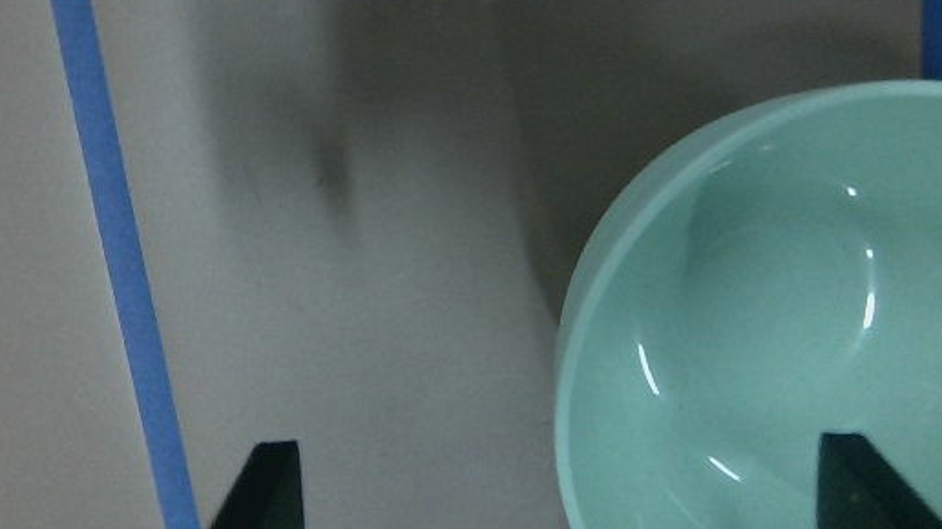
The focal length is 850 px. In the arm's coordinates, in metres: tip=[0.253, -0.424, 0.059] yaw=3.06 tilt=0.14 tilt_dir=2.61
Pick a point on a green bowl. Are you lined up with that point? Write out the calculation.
Green bowl: pixel (838, 259)
Spot straight below the gripper: (505, 326)
Offset right in the image ≈ 0.090 m
Offset up in the image ≈ 0.015 m
Image right, in the arm's axes = (cos(yaw), sin(yaw)) = (cos(3.06), sin(3.06)) = (-0.997, 0.082)
Image up, in the arm's axes = (-sin(yaw), cos(yaw)) = (-0.082, -0.997)
Move = offset right · image right + offset up · image up = 0.090 · (-0.997, 0.082) + 0.015 · (-0.082, -0.997) = (-0.091, -0.008) m
Target = tip + move = (0.253, -0.424) + (-0.091, -0.008) = (0.162, -0.432) m
Distance to move = √((-0.091)² + (-0.008)²) = 0.091 m
Lined up (within 0.02 m)? 0.091 ≥ 0.02, so no
